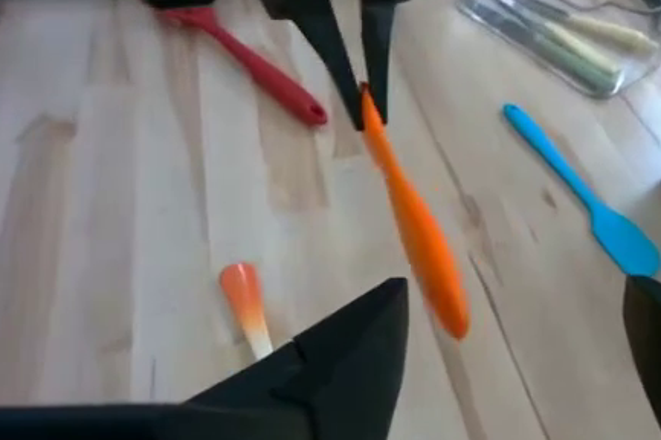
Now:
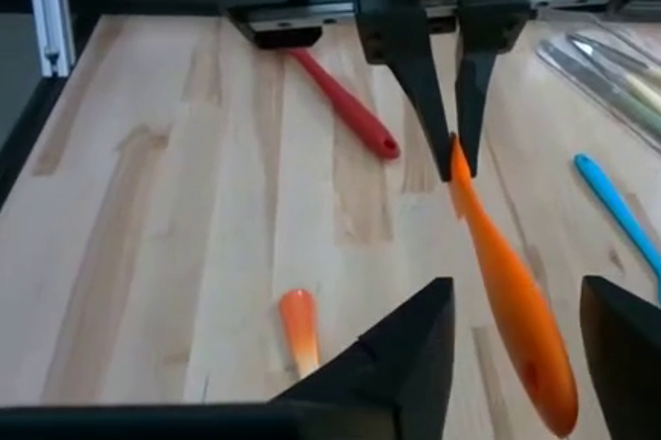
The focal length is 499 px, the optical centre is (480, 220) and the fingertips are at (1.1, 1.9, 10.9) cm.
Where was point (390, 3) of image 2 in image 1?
out of view
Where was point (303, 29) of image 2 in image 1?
out of view
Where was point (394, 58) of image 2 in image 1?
[296, 13]
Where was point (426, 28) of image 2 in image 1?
out of view
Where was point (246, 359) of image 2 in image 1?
[192, 337]
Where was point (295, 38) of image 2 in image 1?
out of view
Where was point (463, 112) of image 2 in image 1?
[369, 62]
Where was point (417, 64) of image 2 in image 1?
[318, 17]
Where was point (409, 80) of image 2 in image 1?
[313, 33]
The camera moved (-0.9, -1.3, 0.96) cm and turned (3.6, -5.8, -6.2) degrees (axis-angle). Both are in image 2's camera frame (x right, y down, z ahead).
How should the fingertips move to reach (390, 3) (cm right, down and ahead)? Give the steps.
In image 1: out of view, so can't triangulate
Estimated depth ≈ 20.9 cm
Right of the camera = (x - centre x) * depth / focal length = (390 - 480) * 20.9 / 499 = -3.8 cm
Down from the camera = (y - centre y) * depth / focal length = (3 - 220) * 20.9 / 499 = -9.1 cm
From the fingertips = (right, down, depth) - fingertips = (-3.8, -9.1, 20.9) - (1.1, 1.9, 10.9) = (-4.9, -11.0, 10.0) cm
Is that point where the fingertips would close? no
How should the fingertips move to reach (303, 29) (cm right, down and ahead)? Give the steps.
In image 1: out of view, so can't triangulate
Estimated depth ≈ 24.5 cm
Right of the camera = (x - centre x) * depth / focal length = (303 - 480) * 24.5 / 499 = -8.7 cm
Down from the camera = (y - centre y) * depth / focal length = (29 - 220) * 24.5 / 499 = -9.4 cm
From the fingertips = (right, down, depth) - fingertips = (-8.7, -9.4, 24.5) - (1.1, 1.9, 10.9) = (-9.8, -11.3, 13.6) cm
Is that point where the fingertips would close? no
